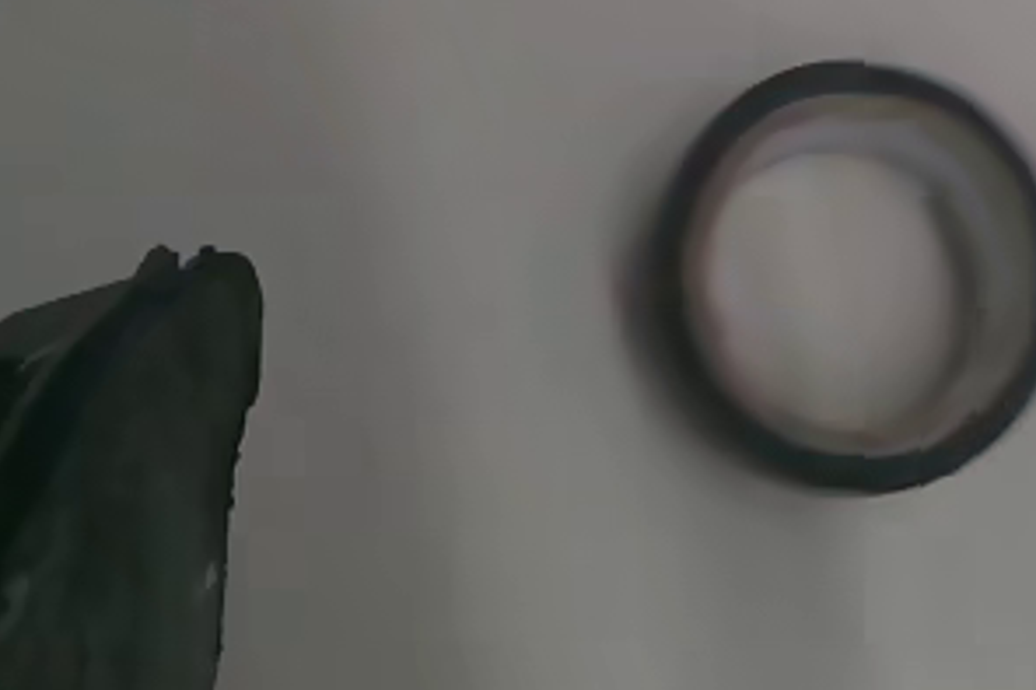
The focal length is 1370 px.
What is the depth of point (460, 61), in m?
0.17
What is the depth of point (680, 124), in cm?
17.4
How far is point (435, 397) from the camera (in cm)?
15.9
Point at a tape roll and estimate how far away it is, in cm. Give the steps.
Position in the image: (855, 271)
Edges: (855, 64), (855, 492)
Span in pixels = 492 - 64 = 428 px
True span: about 5.3 cm
Depth = focal length * true span / span in pixels = 1370 * 5.3 / 428 = 17.0 cm
